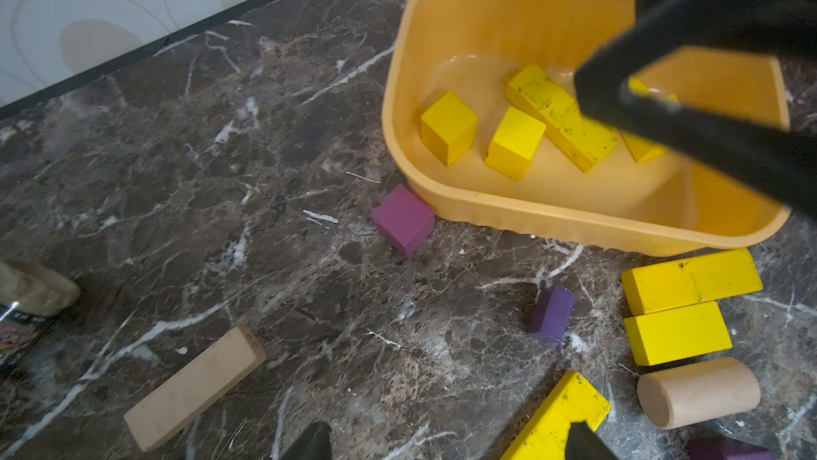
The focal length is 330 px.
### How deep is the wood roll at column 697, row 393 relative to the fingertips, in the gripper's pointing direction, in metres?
0.075m

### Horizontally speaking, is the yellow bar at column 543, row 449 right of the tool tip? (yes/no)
Yes

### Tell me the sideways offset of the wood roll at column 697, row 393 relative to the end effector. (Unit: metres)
Right 0.148m

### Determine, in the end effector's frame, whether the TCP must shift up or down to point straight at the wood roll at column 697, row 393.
Down

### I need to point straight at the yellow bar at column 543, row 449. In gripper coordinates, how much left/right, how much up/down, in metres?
Right 0.057m and down 0.097m

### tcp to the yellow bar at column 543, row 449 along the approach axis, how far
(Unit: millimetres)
62mm

